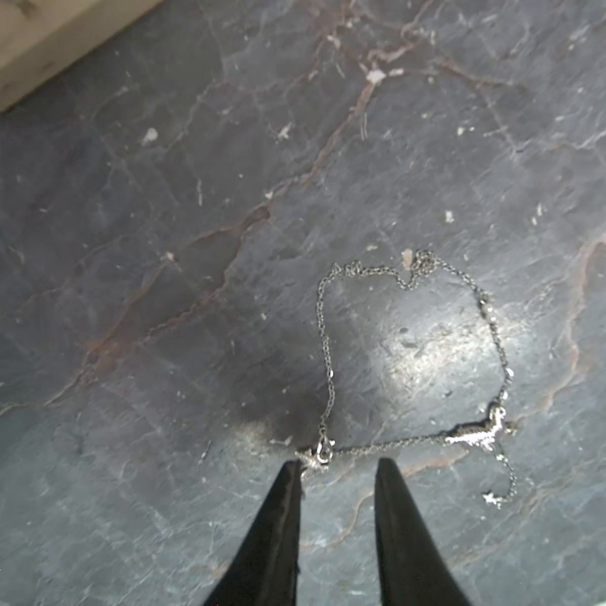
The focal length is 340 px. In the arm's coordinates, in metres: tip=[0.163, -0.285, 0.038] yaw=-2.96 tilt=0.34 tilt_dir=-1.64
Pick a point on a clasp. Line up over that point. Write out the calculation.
Clasp: pixel (322, 452)
Going straight down, the gripper lands at: (329, 433)
Offset right in the picture ≈ -0.002 m
Offset up in the picture ≈ -0.007 m
Picture right, in the arm's axes = (cos(yaw), sin(yaw)) = (cos(-2.96), sin(-2.96)) = (-0.984, -0.181)
Picture up, in the arm's axes = (-sin(yaw), cos(yaw)) = (0.181, -0.984)
Move = offset right * picture right + offset up * picture up = -0.002 * (-0.984, -0.181) + (-0.007) * (0.181, -0.984) = (0.001, 0.007) m
Target = tip + move = (0.163, -0.285) + (0.001, 0.007) = (0.164, -0.278) m
Length of the move = sqrt(0.001^2 + 0.007^2) = 0.007 m
Lined up before the move (within 0.02 m)? 0.007 < 0.02, so yes
